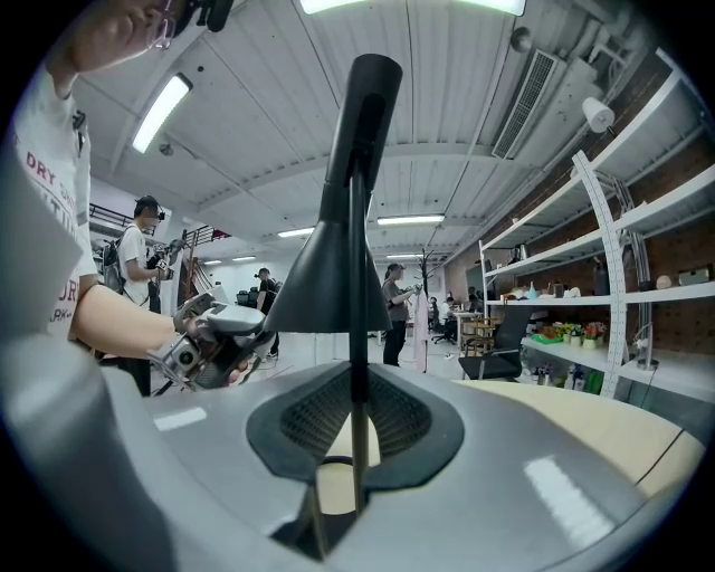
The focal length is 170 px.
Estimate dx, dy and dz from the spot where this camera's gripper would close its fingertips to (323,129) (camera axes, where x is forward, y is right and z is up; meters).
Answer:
(1.365, -0.417, 1.766)

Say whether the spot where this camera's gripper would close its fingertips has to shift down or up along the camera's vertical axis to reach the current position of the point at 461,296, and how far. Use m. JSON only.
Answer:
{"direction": "down", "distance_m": 0.345}

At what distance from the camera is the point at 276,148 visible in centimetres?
164.8

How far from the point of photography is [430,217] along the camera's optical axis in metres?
2.73

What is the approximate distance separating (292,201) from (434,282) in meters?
4.21

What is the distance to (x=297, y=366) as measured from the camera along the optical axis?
7.921 ft

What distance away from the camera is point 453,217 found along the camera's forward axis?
3421mm

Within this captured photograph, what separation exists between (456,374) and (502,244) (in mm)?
1997

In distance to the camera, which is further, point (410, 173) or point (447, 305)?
point (447, 305)

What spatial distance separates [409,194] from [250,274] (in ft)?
16.83

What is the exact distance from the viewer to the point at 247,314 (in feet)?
0.54

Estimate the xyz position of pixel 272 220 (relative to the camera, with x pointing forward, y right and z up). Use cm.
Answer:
(354.4, -209.0, 144.8)

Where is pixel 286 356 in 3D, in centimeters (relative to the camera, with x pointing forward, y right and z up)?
(283.5, -139.2, -138.6)

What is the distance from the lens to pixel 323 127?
1.46m

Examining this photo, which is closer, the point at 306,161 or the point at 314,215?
the point at 306,161

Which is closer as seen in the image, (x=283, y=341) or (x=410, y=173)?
(x=410, y=173)

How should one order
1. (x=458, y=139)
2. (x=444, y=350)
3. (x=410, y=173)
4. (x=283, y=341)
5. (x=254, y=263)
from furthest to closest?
(x=254, y=263) > (x=283, y=341) > (x=444, y=350) > (x=410, y=173) > (x=458, y=139)

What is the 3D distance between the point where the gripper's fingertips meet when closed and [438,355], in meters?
3.38

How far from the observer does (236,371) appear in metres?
0.15

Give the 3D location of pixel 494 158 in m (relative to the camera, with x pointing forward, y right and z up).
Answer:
(1.419, 1.585, 1.487)

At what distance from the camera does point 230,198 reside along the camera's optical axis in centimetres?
222.4

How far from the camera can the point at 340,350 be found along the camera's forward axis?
127.08 inches

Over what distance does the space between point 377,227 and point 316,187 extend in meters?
1.69

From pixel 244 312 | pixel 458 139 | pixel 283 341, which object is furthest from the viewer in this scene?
pixel 283 341

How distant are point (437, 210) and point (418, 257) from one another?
57.04 inches

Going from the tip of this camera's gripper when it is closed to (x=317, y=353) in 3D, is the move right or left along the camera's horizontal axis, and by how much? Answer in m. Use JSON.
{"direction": "left", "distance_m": 0.846}

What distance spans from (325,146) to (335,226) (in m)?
2.33
